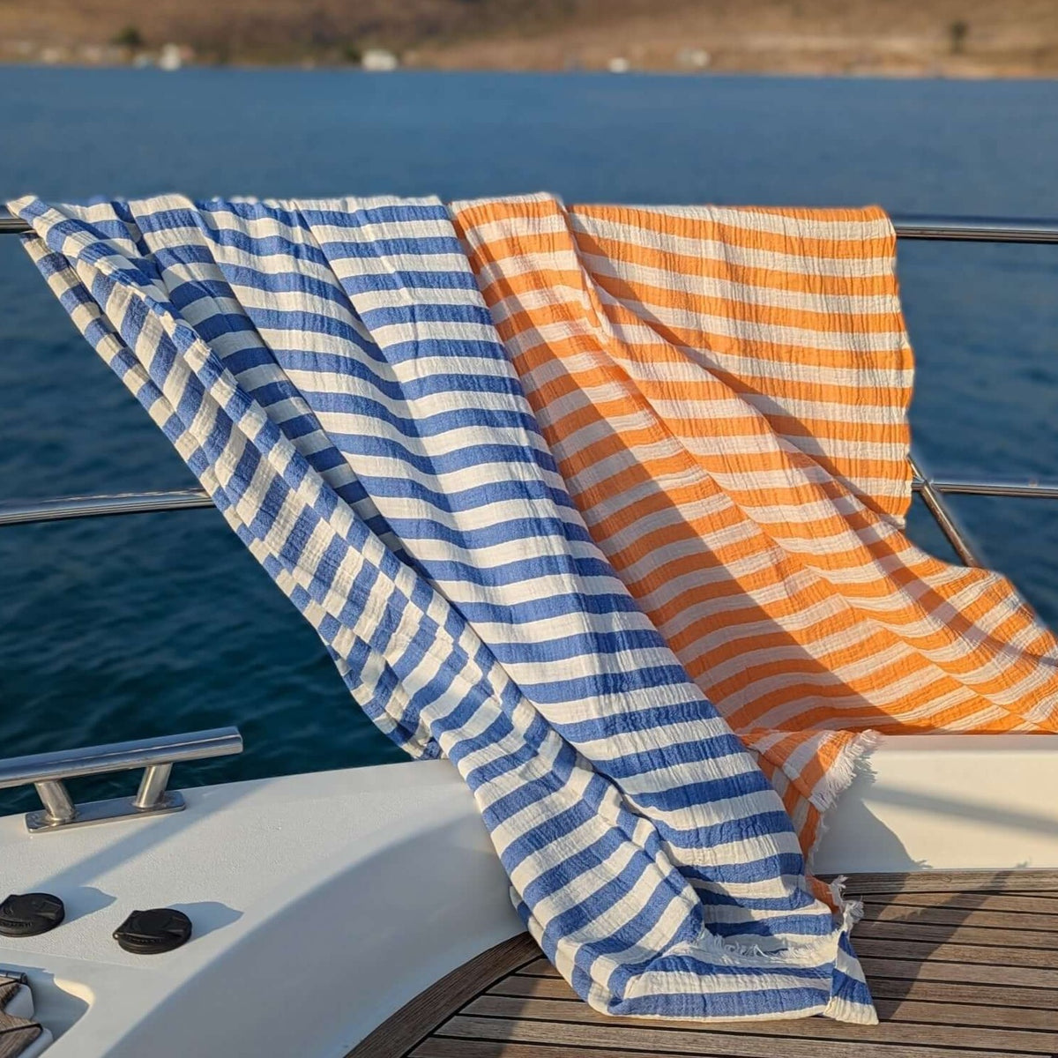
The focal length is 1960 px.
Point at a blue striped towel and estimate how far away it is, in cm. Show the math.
Pixel: (460, 583)
Endpoints: (168, 196), (790, 1015)
Apparent size = sqrt((790 - 168)**2 + (1015 - 196)**2) = 1028 px
Real size ~ 115.0 cm
Distance from the camera = focal length * real size / apparent size = 1960 * 115.0 / 1028 = 219.3 cm
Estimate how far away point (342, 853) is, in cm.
205.0
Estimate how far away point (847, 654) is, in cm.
248.5
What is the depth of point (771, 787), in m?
2.225
